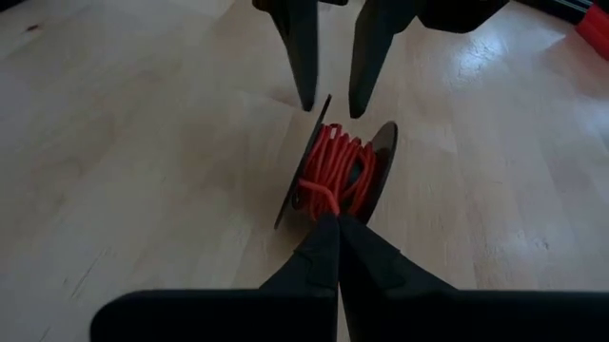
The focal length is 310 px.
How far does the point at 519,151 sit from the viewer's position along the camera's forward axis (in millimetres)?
259

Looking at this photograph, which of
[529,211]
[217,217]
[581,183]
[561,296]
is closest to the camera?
[561,296]

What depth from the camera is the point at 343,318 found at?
0.142 meters

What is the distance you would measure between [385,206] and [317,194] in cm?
6.4

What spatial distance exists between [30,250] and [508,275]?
0.787 feet

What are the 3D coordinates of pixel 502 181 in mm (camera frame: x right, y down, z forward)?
(145, 6, 230)

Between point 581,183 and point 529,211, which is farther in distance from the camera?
point 581,183

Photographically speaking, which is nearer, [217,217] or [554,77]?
[217,217]

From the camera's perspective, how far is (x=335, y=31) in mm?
299

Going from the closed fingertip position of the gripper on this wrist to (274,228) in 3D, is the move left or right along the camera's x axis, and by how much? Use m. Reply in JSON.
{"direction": "left", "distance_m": 0.028}

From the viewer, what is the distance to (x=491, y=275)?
177 mm

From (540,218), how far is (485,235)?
56mm

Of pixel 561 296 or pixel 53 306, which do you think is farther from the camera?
pixel 53 306

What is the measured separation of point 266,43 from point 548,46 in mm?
416

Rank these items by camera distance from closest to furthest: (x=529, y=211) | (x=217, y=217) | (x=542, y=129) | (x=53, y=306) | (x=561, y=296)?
(x=561, y=296) → (x=53, y=306) → (x=217, y=217) → (x=529, y=211) → (x=542, y=129)

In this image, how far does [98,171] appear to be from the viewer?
0.506 ft

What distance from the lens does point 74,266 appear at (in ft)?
0.417

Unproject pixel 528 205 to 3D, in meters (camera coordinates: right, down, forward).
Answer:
(0.159, 0.023, 0.221)

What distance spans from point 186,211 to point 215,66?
119 mm

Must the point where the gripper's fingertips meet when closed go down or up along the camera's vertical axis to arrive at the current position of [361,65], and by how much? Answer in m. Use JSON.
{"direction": "up", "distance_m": 0.071}

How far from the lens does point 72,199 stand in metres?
0.143

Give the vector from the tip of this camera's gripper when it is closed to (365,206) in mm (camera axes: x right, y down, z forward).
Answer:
(15, -4, 27)

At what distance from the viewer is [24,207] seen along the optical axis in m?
0.135

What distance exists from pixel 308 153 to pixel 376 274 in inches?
3.51

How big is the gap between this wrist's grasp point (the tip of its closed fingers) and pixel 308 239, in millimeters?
30

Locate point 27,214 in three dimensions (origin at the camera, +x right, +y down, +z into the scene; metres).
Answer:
(-0.123, 0.018, 0.134)

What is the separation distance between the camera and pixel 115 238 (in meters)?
0.138
